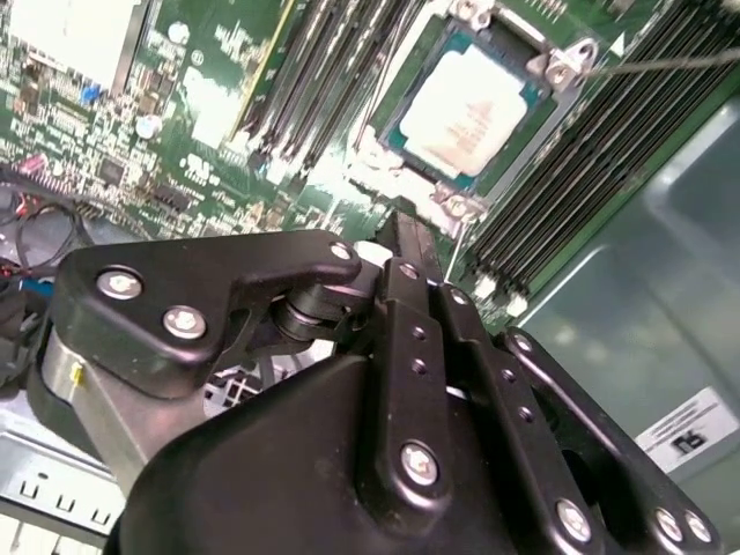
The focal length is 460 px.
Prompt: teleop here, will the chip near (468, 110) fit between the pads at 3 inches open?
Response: Yes

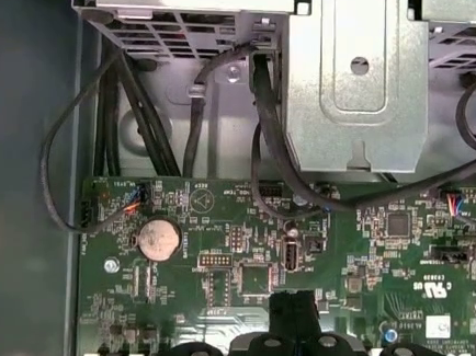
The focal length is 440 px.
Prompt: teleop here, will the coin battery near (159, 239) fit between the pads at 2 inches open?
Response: Yes

